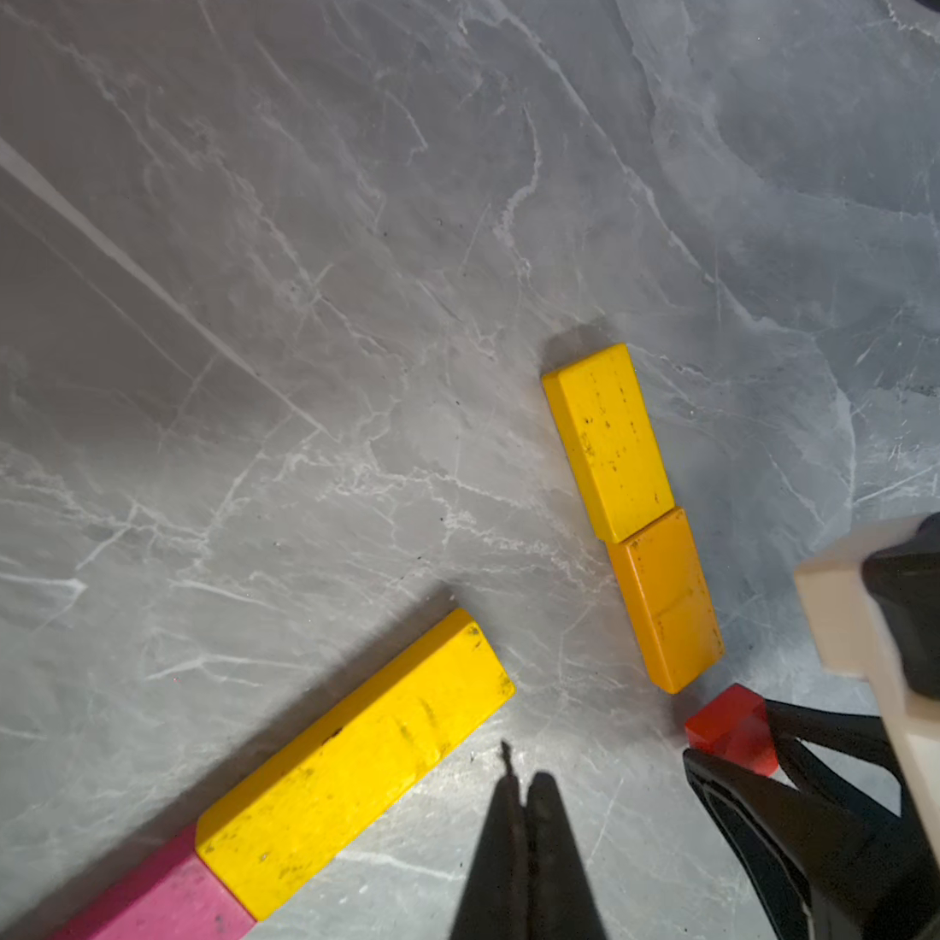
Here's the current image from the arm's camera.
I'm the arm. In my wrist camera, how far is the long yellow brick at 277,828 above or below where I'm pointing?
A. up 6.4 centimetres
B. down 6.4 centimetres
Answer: B. down 6.4 centimetres
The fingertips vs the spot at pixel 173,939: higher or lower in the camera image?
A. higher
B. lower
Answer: A. higher
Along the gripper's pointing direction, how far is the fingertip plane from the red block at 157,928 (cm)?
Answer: 2.1 centimetres
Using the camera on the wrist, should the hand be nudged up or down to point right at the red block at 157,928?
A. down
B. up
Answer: A. down
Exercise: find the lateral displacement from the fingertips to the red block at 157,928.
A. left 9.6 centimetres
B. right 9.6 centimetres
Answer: A. left 9.6 centimetres
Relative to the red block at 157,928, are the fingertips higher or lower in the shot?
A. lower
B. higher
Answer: B. higher
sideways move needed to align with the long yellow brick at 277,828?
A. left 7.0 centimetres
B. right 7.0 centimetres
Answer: A. left 7.0 centimetres
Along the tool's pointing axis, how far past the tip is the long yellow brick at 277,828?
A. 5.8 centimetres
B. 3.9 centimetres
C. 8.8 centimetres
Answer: B. 3.9 centimetres
